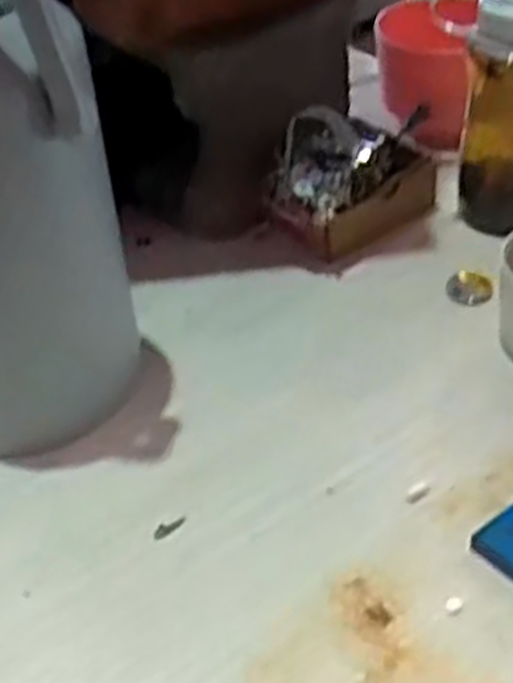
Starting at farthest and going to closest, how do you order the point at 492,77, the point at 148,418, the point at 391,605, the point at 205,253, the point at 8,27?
the point at 205,253 → the point at 492,77 → the point at 148,418 → the point at 391,605 → the point at 8,27

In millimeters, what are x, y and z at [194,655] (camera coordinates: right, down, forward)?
(-37, 184, 593)

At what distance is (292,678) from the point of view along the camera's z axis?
1.892ft

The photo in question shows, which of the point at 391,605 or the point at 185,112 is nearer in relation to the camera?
the point at 391,605

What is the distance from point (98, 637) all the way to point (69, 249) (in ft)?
0.81

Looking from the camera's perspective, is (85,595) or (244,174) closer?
(85,595)

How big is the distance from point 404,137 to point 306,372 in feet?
0.97

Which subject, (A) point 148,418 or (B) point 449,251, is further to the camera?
(B) point 449,251

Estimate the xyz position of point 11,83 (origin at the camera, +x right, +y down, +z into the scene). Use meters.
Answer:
(-0.142, -0.150, 0.571)

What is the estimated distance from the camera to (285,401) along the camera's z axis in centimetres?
76.6

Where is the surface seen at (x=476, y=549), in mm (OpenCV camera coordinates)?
(137, 129, 632)

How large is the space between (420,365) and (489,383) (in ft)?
0.18

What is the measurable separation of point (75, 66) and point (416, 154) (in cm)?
45.0

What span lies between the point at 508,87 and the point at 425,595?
446mm

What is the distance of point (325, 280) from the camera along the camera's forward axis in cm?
87.3

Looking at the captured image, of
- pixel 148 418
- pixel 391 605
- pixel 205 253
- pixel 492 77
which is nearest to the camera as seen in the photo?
pixel 391 605

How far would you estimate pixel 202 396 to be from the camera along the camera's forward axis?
2.513 feet

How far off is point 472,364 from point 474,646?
0.27m

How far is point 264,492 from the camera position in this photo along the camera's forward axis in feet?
2.28

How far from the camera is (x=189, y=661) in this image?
590 mm

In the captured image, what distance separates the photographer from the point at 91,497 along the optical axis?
0.69m

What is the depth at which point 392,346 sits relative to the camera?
2.693ft

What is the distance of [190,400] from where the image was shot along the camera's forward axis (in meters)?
0.77
